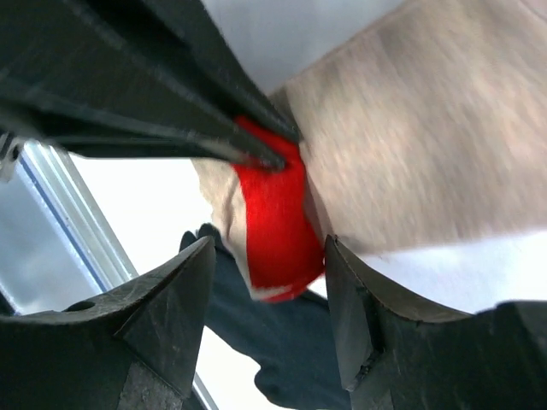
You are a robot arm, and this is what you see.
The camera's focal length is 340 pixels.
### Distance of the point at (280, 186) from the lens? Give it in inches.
~5.3 inches

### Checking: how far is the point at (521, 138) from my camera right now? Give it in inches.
~3.8 inches

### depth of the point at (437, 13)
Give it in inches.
~3.7 inches

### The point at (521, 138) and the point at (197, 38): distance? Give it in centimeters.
~9.5 centimeters

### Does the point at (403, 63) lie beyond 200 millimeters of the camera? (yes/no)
no

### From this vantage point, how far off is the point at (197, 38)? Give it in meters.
~0.085 meters

